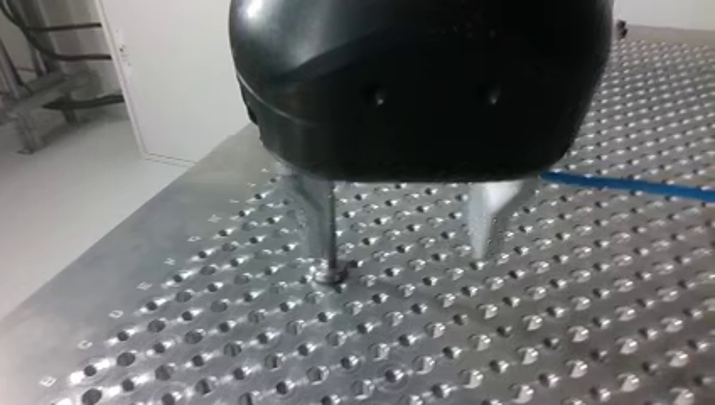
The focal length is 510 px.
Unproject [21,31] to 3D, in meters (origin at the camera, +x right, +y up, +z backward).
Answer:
(-1.167, 0.624, -1.753)

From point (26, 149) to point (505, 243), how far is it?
78.00 inches

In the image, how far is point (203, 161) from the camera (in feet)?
1.187

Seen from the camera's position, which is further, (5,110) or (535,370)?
(5,110)

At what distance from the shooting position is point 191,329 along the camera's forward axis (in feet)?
0.774

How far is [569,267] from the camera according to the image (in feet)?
0.879

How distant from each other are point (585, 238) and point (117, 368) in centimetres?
24.4

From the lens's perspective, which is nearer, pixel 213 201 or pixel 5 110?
pixel 213 201

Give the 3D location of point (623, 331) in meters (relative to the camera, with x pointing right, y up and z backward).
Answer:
(0.118, -0.053, -0.233)

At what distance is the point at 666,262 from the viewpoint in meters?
0.271

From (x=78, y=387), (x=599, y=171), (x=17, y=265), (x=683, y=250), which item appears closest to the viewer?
(x=78, y=387)

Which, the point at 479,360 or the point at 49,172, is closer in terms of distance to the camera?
the point at 479,360

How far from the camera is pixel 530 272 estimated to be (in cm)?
26.5

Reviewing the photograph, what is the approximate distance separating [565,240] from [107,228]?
143.0 centimetres

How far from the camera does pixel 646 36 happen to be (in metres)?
0.580

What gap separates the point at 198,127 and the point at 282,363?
4.914 feet

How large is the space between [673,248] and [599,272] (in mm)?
50

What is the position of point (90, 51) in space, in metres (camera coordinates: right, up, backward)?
(-0.973, 0.581, -1.845)

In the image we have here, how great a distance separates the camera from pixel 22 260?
4.431 feet

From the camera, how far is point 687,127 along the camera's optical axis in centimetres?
39.6

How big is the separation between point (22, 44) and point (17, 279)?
947 millimetres

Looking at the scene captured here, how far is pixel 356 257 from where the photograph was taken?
0.905ft

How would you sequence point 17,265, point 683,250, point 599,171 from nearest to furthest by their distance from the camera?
point 683,250 → point 599,171 → point 17,265
